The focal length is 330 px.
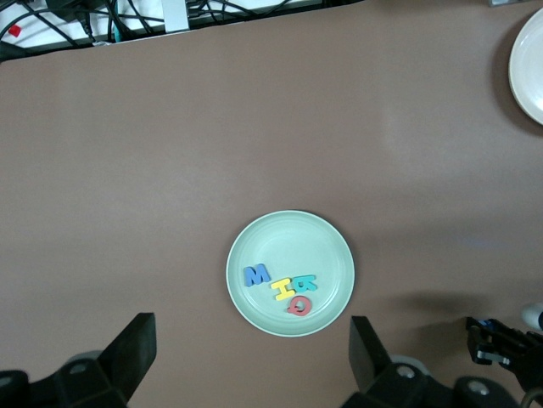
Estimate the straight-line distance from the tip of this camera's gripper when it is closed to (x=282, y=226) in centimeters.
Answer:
36.4

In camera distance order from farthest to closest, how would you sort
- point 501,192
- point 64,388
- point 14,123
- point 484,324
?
point 14,123 > point 501,192 > point 484,324 > point 64,388

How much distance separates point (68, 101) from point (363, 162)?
1.638ft

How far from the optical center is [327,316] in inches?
20.26

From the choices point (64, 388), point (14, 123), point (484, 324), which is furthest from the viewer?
point (14, 123)

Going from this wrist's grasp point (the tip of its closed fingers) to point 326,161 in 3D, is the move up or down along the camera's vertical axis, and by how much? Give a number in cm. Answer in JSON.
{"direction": "up", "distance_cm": 13.5}

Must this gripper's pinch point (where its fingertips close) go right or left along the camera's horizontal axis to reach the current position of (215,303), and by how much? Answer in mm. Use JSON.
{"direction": "left", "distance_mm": 86}

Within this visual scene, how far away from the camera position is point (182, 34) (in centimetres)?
53.2

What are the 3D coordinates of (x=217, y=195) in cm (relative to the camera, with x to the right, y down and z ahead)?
(-9.2, -1.9, 53.9)

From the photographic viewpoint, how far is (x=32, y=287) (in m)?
0.563

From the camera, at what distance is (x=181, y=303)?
1.803ft

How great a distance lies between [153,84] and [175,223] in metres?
0.232

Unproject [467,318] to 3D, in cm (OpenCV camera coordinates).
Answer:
(30.9, 17.7, 52.3)

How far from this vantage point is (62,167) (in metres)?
0.551

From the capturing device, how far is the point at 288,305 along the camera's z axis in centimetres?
53.2

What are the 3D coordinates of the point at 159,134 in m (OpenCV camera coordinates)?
(-0.188, -0.120, 0.540)

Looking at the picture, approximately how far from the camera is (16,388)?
3.73 inches

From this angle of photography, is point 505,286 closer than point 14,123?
Yes

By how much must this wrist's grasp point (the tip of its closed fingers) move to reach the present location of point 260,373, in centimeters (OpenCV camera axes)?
(-1.3, 21.5, 38.3)

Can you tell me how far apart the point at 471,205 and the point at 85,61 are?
26.42 inches

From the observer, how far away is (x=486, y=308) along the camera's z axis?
0.522 metres

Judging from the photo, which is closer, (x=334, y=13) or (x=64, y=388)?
(x=64, y=388)

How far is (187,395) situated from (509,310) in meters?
0.546

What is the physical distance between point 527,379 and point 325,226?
301 mm

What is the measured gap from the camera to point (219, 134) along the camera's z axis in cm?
53.5

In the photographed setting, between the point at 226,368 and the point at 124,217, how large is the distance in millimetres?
307

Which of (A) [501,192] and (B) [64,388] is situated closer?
(B) [64,388]
